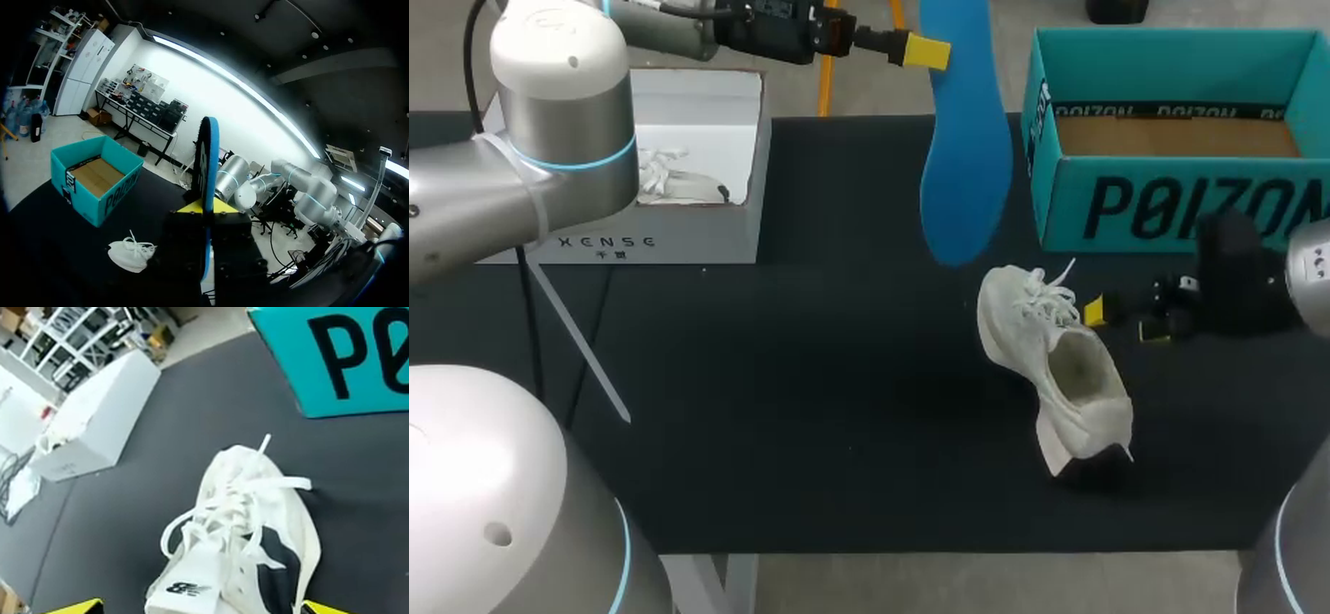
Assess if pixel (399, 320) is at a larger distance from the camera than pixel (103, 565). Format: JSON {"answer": false}
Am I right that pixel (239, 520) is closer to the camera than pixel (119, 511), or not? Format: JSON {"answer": true}
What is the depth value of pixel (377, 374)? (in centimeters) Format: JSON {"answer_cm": 22.9}
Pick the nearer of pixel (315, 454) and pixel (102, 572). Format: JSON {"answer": "pixel (315, 454)"}
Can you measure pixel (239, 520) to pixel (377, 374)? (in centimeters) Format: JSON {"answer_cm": 20.4}
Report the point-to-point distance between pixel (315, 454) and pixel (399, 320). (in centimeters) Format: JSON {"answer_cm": 17.5}
